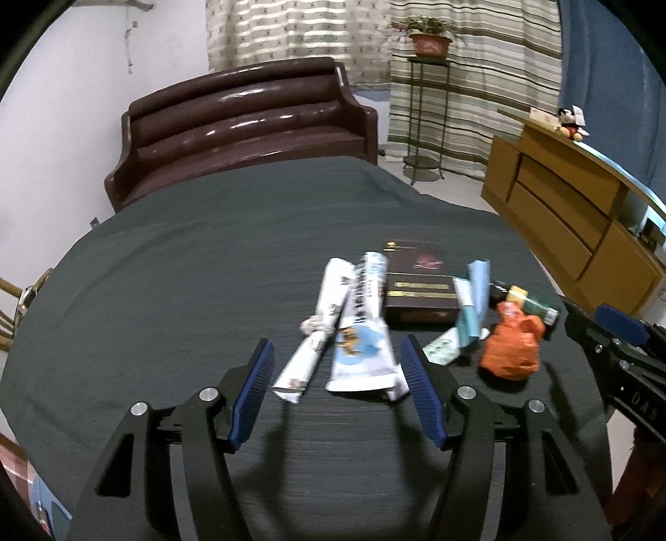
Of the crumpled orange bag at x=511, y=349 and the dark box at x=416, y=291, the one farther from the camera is the dark box.
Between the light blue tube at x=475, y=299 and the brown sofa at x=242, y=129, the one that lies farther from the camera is the brown sofa.
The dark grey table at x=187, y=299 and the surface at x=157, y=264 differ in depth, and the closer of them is the dark grey table at x=187, y=299.
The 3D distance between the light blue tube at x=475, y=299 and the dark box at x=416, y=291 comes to 4.5 cm.
